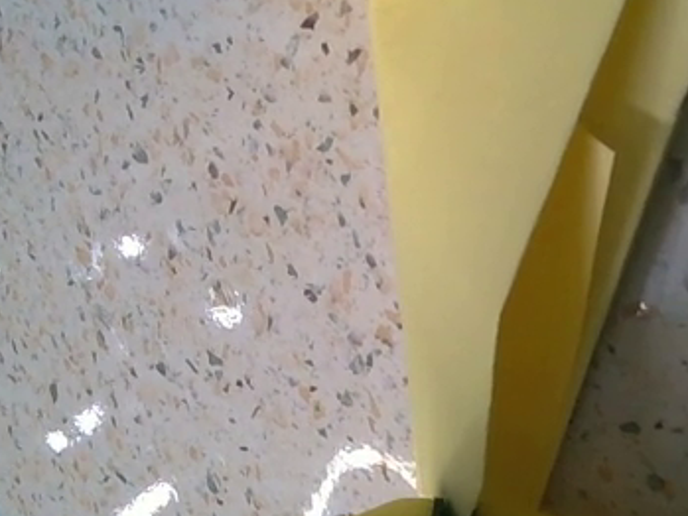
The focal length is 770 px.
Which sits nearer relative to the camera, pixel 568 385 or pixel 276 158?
pixel 568 385

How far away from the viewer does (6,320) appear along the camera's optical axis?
195mm

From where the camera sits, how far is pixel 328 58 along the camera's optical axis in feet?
0.337

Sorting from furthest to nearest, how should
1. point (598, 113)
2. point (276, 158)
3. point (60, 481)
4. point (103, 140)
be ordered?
point (60, 481) > point (103, 140) > point (276, 158) > point (598, 113)

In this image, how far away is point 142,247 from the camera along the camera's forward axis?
145mm

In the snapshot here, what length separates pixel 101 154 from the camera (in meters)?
0.149

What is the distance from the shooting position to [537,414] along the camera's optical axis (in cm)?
8.7

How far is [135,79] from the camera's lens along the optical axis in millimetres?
136

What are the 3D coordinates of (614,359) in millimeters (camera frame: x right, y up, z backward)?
(29, -11, -82)

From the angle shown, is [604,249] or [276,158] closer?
[604,249]

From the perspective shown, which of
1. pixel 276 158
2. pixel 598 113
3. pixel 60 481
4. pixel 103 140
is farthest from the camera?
pixel 60 481

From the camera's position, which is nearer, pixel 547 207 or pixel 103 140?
pixel 547 207

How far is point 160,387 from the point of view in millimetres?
151

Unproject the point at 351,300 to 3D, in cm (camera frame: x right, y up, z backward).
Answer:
(0.1, -0.6, -10.9)

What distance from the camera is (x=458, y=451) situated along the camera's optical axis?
9.5cm

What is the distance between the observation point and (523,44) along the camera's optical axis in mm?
78

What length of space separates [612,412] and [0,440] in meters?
0.180

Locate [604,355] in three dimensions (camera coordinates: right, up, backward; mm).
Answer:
(29, -11, -82)

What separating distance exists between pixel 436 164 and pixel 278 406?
0.176 ft

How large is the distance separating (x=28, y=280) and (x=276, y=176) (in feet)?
0.303

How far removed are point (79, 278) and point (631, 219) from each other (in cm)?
12.2

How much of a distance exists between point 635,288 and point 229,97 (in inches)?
2.70

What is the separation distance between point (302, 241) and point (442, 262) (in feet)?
0.089
